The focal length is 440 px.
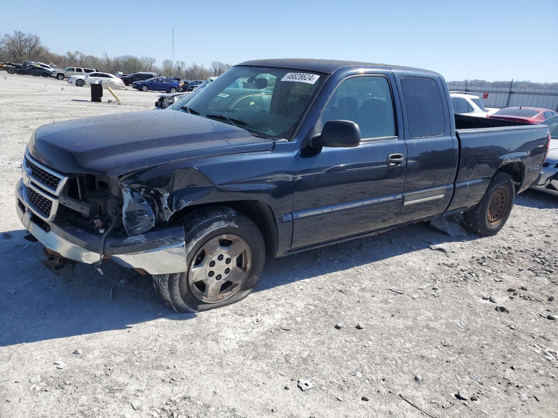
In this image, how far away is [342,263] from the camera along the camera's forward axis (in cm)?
465

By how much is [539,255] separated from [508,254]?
16.3 inches

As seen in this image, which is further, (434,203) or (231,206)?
(434,203)

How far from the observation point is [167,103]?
259 inches

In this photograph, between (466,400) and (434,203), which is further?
(434,203)

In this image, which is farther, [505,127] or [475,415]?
[505,127]

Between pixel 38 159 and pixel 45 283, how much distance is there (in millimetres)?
1023

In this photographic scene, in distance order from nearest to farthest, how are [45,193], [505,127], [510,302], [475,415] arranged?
1. [475,415]
2. [45,193]
3. [510,302]
4. [505,127]

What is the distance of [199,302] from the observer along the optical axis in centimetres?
341

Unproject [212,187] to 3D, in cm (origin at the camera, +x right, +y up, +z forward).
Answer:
(-47, 15, 312)

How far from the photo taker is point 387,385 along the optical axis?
2848mm

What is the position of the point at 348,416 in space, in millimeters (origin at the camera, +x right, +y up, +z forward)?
(400, -1191, 2545)

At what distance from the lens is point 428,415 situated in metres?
2.62

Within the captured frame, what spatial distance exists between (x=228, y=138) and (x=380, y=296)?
197 cm

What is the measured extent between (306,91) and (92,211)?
2.00 metres

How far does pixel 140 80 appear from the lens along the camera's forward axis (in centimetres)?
4738

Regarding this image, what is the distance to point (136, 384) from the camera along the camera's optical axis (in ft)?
8.61

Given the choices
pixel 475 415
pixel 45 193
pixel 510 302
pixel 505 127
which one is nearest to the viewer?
pixel 475 415

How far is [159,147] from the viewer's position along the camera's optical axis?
3125 millimetres

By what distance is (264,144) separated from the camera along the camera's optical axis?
11.3 ft

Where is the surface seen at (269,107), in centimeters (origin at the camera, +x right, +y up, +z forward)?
(-8, 91, 396)

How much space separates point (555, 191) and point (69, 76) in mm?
50046

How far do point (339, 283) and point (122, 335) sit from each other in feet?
6.56
